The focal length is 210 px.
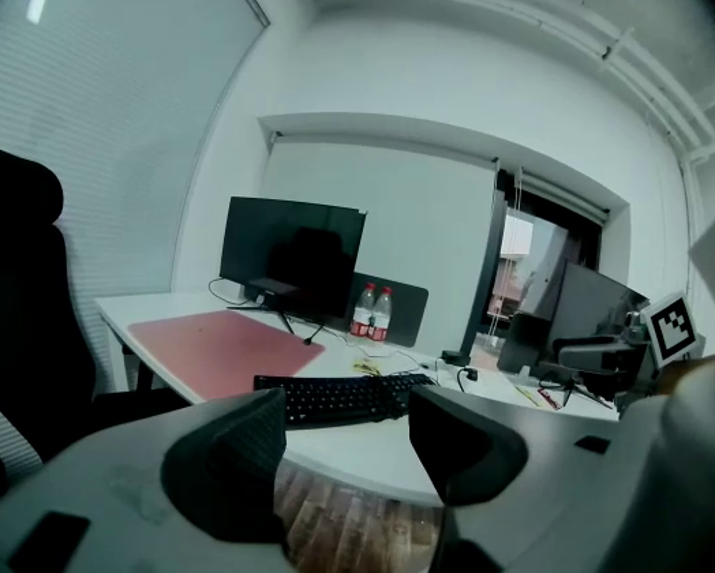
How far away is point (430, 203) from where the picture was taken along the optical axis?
3.032ft

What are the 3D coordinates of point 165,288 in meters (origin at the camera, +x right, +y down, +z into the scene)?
(-0.821, 0.007, 0.680)

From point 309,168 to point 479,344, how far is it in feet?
4.281

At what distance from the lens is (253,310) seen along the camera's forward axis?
786 mm

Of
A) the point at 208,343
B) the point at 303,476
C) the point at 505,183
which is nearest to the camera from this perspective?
the point at 303,476

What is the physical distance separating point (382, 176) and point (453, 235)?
17.68 inches

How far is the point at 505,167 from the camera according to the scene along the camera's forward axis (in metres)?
0.881

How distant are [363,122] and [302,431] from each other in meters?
1.212

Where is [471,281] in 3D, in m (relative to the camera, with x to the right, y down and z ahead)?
(0.538, -0.023, 0.910)

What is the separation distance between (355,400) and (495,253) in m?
0.988

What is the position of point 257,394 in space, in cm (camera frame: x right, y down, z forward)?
(-4.0, 4.4, 7.1)

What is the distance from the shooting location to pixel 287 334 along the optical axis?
63.5cm

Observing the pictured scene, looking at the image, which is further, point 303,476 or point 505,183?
point 505,183

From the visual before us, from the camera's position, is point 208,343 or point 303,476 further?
point 208,343

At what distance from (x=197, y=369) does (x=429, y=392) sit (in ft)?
1.440

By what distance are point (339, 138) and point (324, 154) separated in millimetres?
126

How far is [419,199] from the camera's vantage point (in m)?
0.931

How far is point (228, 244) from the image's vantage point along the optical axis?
2.527ft

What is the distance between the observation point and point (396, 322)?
75.9 centimetres

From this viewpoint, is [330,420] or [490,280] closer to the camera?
[330,420]

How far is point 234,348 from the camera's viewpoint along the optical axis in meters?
0.448

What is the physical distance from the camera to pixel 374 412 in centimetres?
33.3

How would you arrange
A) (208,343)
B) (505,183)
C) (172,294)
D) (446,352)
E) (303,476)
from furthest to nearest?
(505,183) > (172,294) > (446,352) > (208,343) > (303,476)
